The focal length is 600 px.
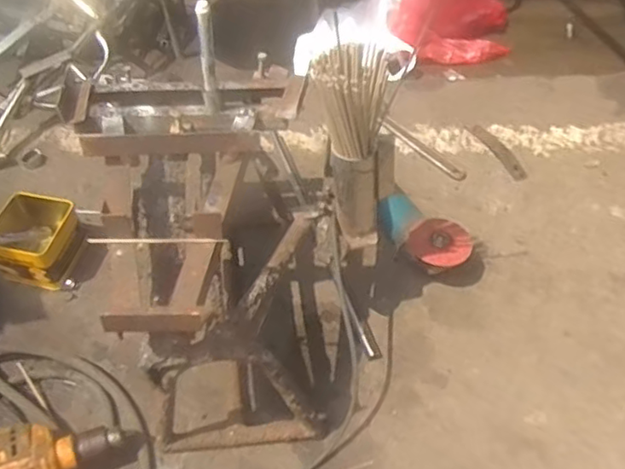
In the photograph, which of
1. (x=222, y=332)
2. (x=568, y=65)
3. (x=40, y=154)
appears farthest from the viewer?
(x=568, y=65)

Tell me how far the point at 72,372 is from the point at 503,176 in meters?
0.792

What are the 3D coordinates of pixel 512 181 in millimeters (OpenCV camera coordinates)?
(345, -93, 1101)

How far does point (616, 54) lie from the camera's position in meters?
1.400

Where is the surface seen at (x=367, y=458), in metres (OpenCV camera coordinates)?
(0.068, 0.289, 0.781)

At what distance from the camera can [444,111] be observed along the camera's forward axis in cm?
122.8

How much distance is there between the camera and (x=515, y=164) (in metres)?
1.126

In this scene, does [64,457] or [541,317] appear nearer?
[64,457]

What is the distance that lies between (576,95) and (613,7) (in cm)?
42.0

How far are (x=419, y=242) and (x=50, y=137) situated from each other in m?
0.736

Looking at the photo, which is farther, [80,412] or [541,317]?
[541,317]

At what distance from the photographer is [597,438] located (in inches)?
31.96

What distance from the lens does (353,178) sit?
2.327ft

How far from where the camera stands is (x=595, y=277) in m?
0.979

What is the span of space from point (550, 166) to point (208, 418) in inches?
29.21

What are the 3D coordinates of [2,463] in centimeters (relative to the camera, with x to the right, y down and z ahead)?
(-36.7, 27.1, 66.9)

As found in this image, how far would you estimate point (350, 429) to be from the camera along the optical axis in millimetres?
804

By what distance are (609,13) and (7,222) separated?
4.691 ft

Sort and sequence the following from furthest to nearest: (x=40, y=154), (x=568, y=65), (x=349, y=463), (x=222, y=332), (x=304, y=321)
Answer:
(x=568, y=65)
(x=40, y=154)
(x=304, y=321)
(x=349, y=463)
(x=222, y=332)

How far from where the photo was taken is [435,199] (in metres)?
1.067

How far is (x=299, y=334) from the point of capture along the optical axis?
2.956 feet

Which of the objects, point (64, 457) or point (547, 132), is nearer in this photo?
point (64, 457)

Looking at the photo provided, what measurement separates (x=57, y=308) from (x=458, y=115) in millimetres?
825
